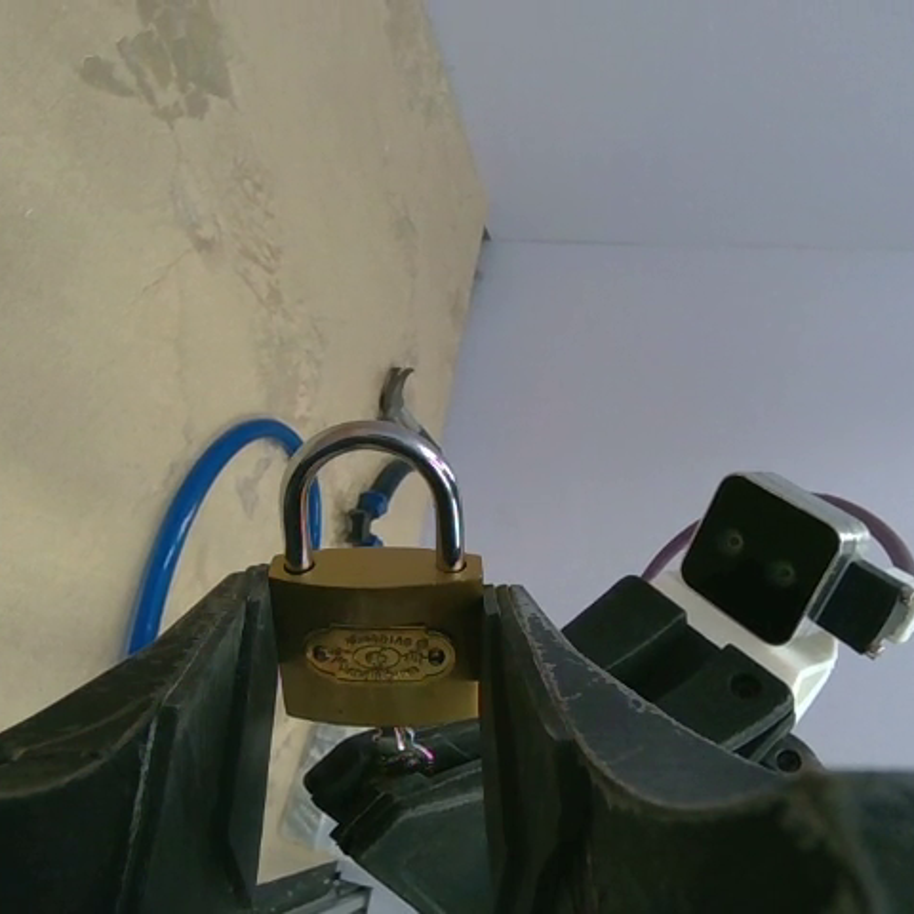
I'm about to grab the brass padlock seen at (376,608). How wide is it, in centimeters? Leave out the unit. 3.5
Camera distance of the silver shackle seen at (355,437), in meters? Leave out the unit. 0.126
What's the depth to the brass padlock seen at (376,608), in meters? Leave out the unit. 0.132
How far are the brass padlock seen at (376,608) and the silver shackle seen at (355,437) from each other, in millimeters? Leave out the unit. 28
